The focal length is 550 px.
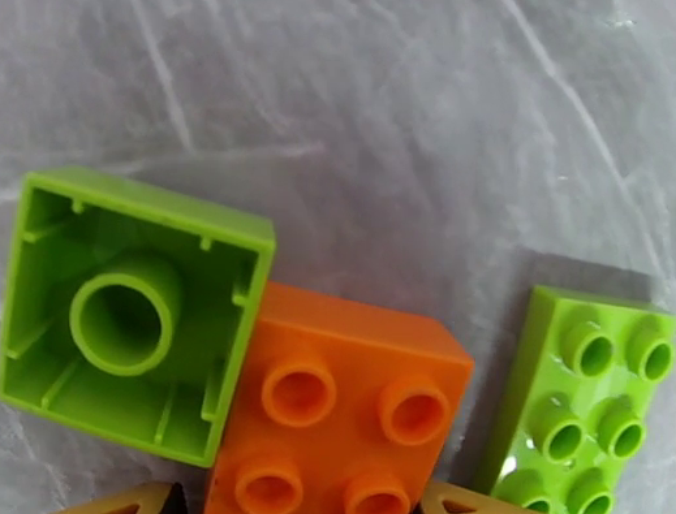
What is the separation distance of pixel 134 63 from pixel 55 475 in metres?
0.078

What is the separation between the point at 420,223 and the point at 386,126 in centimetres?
1.6

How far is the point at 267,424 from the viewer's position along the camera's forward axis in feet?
0.230

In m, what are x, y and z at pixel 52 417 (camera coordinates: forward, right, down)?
(0.063, -0.038, 0.022)

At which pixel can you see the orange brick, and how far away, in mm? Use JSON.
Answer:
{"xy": [335, 433], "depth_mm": 71}

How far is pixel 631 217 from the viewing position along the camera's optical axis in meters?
0.093

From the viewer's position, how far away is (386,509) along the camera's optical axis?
0.074 meters

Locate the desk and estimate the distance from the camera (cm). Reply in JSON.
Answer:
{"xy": [375, 18], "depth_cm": 8.0}

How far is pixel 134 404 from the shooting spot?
0.072 metres

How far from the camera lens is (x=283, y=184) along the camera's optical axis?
83 millimetres

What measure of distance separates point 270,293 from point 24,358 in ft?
0.123

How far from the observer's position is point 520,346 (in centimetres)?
9.4

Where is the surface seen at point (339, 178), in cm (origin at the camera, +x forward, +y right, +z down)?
(8.5, 0.0, -1.2)

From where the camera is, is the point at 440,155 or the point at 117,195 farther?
the point at 440,155

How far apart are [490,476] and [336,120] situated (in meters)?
0.070

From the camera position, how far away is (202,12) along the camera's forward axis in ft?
0.249

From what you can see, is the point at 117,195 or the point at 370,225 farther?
the point at 370,225

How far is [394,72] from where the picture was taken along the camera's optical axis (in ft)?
0.269
